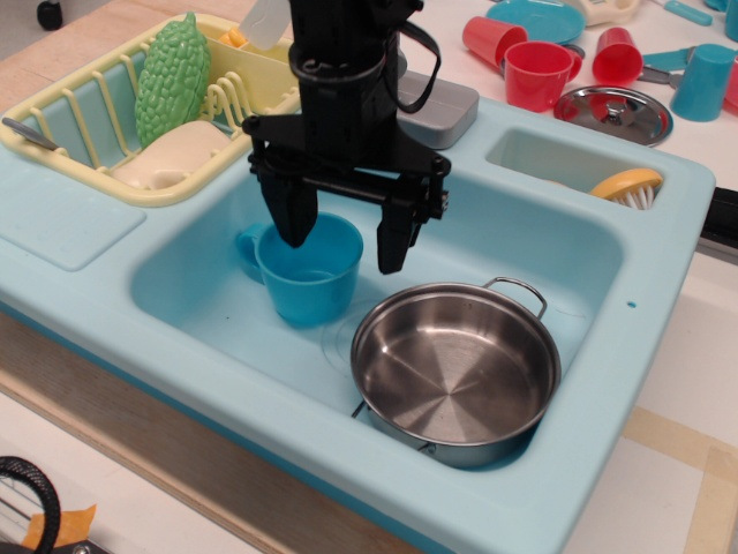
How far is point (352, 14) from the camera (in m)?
0.26
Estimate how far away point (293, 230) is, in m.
0.36
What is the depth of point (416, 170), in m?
0.31
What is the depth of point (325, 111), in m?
0.30
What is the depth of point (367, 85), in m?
0.29
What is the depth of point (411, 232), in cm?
32.5
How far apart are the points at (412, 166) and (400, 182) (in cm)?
1.2
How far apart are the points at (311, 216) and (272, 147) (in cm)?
5.1
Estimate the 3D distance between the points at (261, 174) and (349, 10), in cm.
10.1
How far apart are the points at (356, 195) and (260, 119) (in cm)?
5.9
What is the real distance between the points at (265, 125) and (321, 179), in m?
0.04
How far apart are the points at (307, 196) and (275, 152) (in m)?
0.04
